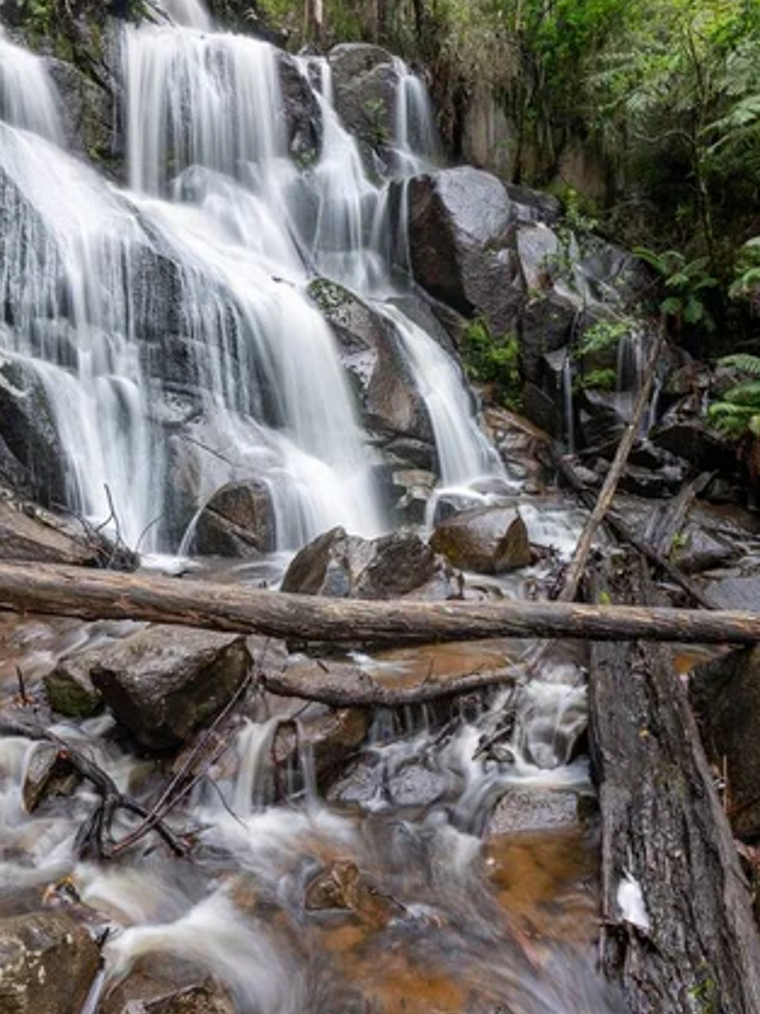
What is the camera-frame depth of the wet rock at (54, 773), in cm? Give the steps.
Edges: (38, 743), (38, 808)
Real span parallel to the image plane: about 29.8 cm
Span in pixels = 808 - 743 = 65 px
Focal length: about 770 px
Distance = focal length * real span / span in pixels = 770 * 29.8 / 65 = 353.0 cm
